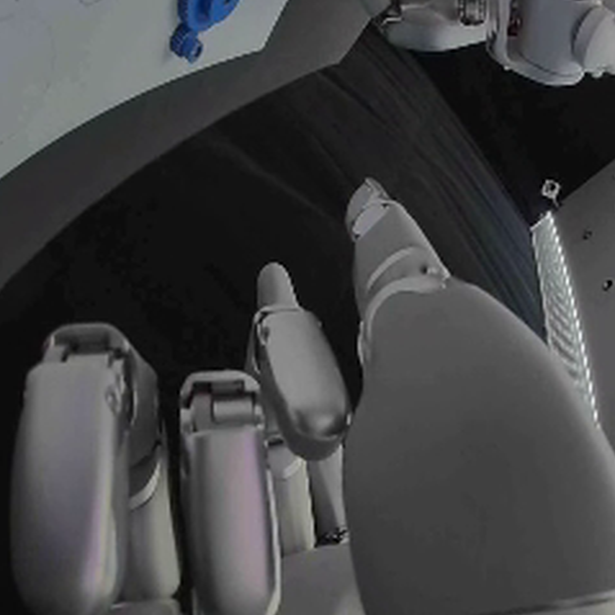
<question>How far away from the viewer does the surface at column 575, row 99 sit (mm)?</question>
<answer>2125 mm</answer>
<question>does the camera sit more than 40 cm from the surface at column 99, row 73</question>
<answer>No</answer>
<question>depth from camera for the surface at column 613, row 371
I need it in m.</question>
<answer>1.356 m</answer>
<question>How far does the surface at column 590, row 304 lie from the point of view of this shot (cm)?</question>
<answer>173.0 cm</answer>
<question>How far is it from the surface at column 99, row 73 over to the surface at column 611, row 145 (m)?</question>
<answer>3.478 m</answer>
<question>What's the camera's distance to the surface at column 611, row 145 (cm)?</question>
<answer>212.8 cm</answer>
